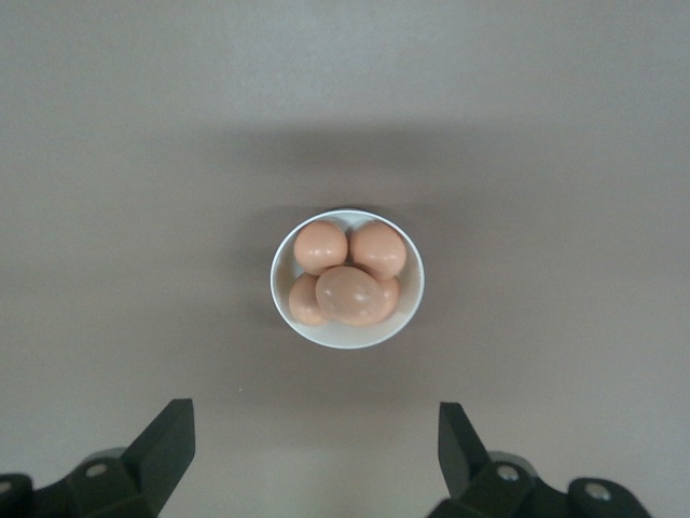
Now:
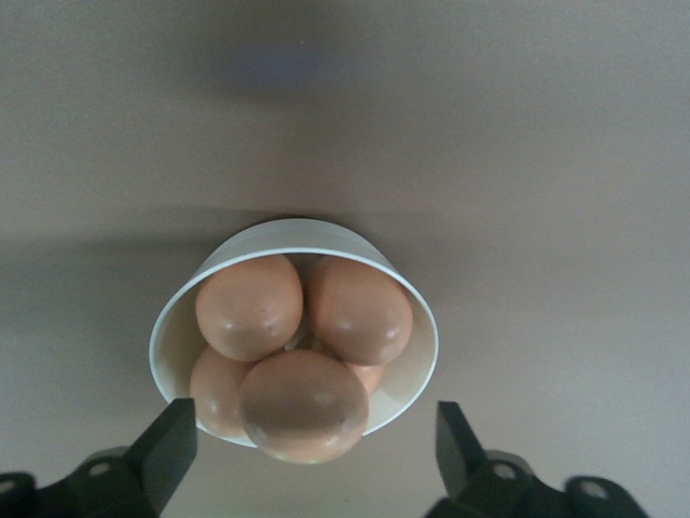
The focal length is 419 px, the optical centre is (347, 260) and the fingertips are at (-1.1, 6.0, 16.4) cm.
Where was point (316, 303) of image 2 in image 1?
[354, 247]
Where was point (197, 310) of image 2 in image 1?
[294, 246]
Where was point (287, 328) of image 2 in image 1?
[338, 256]
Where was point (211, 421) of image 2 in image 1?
[303, 317]
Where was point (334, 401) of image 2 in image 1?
[363, 288]
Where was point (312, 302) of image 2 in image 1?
[352, 247]
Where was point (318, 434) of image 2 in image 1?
[355, 307]
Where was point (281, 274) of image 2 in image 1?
[335, 228]
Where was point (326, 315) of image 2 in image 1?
[360, 252]
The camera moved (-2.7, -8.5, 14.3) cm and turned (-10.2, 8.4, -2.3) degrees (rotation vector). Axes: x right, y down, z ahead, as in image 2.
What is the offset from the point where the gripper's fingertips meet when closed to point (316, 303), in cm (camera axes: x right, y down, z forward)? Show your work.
Match in image 1: (354, 247)
Lens distortion: small
Without the rotation = (354, 247) rotated by (10.2, -8.4, 2.3) degrees = (294, 170)
Shift in y = 170 − 303 = -133 px
Pixels from centre = 170 − 260 = -90 px
Depth = (focal length × move down − pixels from centre × move ahead) / shift = (419 × (-8.5) − (-90) × 14.3) / (-133) = (-3561.5 − (-1287)) / (-133) = -2274.5 / (-133) = 17.1 cm
Right of the camera = (x − centre x) × depth / focal length = (316 − 347) × 17.1 / 419 = -1.3 cm
Down from the camera = (y − centre y) × depth / focal length = (303 − 260) × 17.1 / 419 = 1.8 cm
From the fingertips = (right, down, depth) − fingertips = (-1.3, 1.8, 17.1) − (-1.1, 6.0, 16.4) = (-0.2, -4.2, 0.7) cm
Between the fingers? no
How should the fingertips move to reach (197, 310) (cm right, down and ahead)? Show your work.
Match in image 1: (294, 246)
Lens distortion: small
Without the rotation = (294, 246) rotated by (10.2, -8.4, 2.3) degrees = (230, 165)
Shift in y = 165 − 310 = -145 px
Pixels from centre = 165 − 260 = -95 px
Depth = (focal length × move down − pixels from centre × move ahead) / shift = (419 × (-8.5) − (-95) × 14.3) / (-145) = (-3561.5 − (-1358.5)) / (-145) = -2203 / (-145) = 15.2 cm
Right of the camera = (x − centre x) × depth / focal length = (197 − 347) × 15.2 / 419 = -5.4 cm
Down from the camera = (y − centre y) × depth / focal length = (310 − 260) × 15.2 / 419 = 1.8 cm
From the fingertips = (right, down, depth) − fingertips = (-5.4, 1.8, 15.2) − (-1.1, 6.0, 16.4) = (-4.3, -4.2, -1.2) cm
Between the fingers? no
